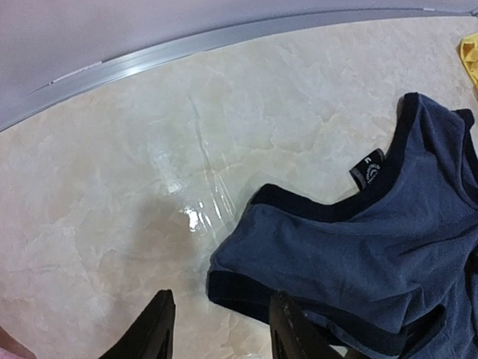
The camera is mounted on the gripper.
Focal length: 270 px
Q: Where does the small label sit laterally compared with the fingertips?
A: right by 11.2 cm
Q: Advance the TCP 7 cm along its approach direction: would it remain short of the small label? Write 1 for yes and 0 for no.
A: 1
